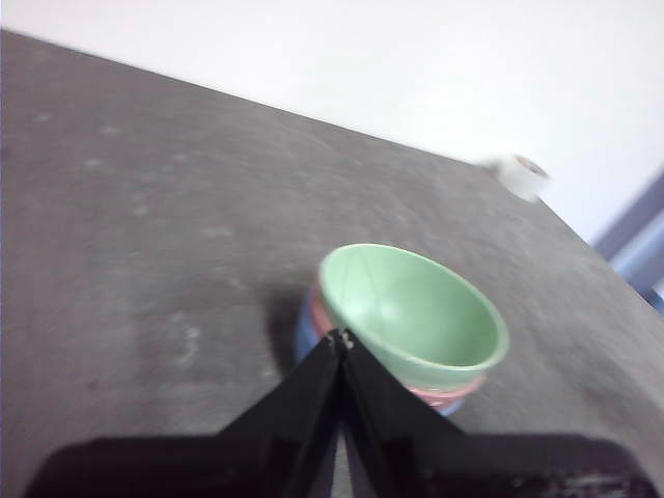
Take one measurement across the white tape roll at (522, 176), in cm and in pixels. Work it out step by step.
True size ≈ 12.8 cm
Edge pixels: (497, 160), (541, 190)
Size in pixels = √((541 − 497)² + (190 − 160)²) = 53 px
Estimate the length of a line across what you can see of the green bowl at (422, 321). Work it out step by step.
True size ≈ 15.0 cm
Edge pixels: (339, 248), (482, 372)
Size in pixels = √((482 − 339)² + (372 − 248)²) = 189 px
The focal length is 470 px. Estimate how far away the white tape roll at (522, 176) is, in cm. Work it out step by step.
Depth = focal length × true size ÷ size in pixels = 470 × 12.8 ÷ 53 = 113.5 cm
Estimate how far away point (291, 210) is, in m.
0.606
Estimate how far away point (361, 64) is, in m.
0.834
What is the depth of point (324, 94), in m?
0.851
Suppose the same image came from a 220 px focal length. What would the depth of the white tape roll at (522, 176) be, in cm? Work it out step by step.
Depth = focal length × true size ÷ size in pixels = 220 × 12.8 ÷ 53 = 53.1 cm
